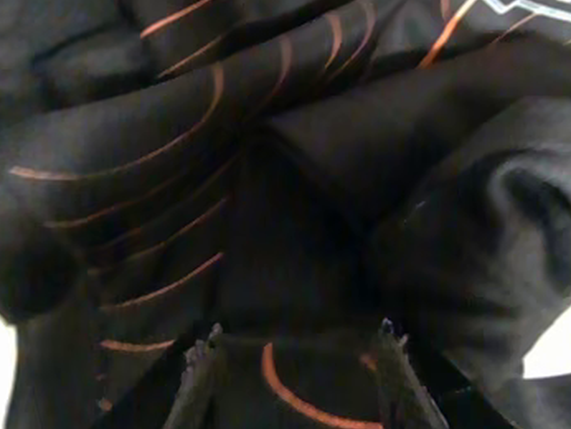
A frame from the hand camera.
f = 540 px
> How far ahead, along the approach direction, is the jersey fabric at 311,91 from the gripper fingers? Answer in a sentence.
The gripper's remaining advance to be level with the jersey fabric at 311,91 is 3.5cm.
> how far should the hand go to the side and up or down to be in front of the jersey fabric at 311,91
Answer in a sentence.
To aim the arm at the jersey fabric at 311,91, jog it 0.2cm to the right and 3.5cm up.
